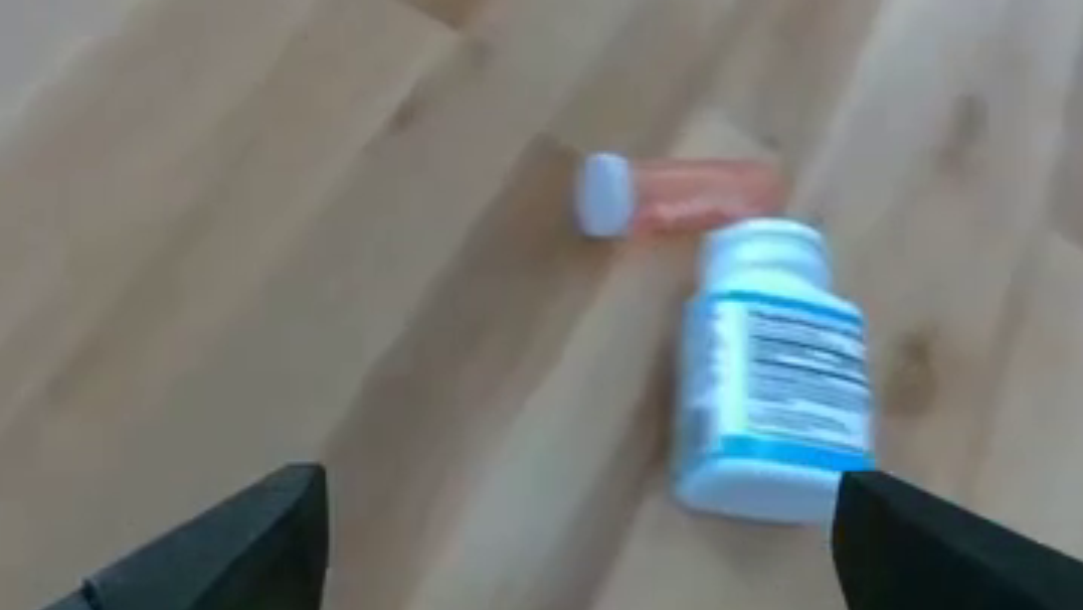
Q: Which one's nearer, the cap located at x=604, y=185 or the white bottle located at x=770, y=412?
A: white bottle
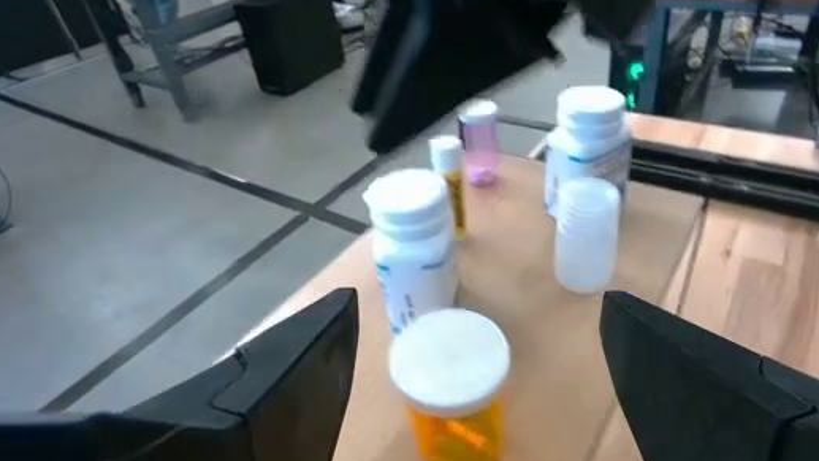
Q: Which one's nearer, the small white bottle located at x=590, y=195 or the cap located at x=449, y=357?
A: cap
